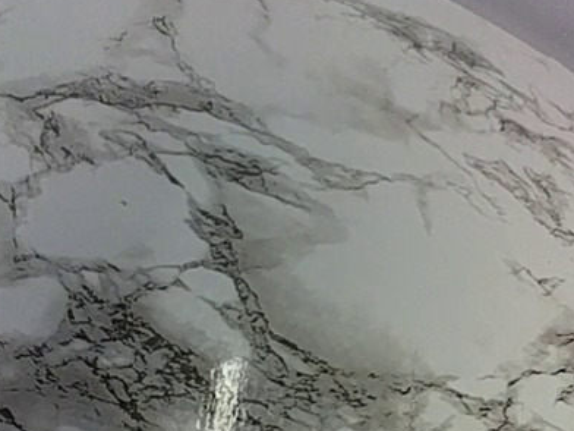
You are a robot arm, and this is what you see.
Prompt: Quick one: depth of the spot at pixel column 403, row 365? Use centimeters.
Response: 15.1 centimeters.

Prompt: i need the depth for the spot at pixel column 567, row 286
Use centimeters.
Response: 19.9 centimeters.

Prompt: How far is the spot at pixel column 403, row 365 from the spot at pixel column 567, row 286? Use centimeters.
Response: 10.5 centimeters.

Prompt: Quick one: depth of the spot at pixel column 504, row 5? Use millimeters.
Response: 335 millimeters.

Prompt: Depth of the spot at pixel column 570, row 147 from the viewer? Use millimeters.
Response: 267 millimeters.

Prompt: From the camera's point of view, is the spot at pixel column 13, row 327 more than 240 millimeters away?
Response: No.

